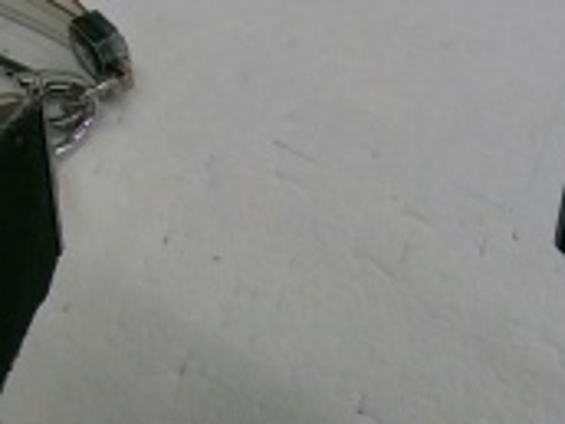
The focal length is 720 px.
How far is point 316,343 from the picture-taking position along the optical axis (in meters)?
0.15

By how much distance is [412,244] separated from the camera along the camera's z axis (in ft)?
0.57

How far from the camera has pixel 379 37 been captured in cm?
22.3

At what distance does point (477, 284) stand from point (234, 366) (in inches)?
2.40

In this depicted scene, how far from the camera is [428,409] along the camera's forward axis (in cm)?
14.9

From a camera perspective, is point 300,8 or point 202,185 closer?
point 202,185

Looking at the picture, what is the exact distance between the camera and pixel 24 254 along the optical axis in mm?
96

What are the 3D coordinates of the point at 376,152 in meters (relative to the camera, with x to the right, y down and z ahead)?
(0.025, -0.016, 0.192)

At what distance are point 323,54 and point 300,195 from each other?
0.06 metres

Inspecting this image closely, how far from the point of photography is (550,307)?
0.550ft

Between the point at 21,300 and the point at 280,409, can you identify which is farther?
the point at 280,409

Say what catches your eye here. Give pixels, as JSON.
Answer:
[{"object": "key ring", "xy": [34, 1]}]

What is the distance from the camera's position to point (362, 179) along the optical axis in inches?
7.32

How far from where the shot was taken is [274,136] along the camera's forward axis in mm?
192

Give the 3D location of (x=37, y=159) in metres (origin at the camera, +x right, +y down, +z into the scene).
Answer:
(-0.035, -0.008, 0.101)

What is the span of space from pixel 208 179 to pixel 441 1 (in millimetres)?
112

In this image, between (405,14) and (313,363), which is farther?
(405,14)
